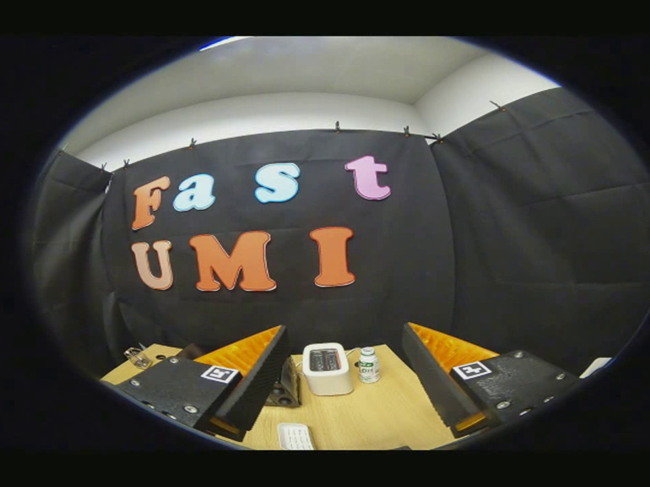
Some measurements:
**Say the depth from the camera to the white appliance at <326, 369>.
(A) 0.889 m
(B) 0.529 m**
(B) 0.529 m

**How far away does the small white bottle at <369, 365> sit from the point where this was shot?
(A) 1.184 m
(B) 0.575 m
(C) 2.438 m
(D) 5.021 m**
(B) 0.575 m

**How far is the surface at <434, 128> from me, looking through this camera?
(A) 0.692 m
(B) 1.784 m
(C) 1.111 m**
(C) 1.111 m

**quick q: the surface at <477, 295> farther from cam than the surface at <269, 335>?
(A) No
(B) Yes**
(B) Yes

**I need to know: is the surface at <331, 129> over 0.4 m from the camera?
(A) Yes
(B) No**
(A) Yes

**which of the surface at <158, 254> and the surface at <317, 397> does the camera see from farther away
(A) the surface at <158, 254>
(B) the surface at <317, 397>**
(A) the surface at <158, 254>

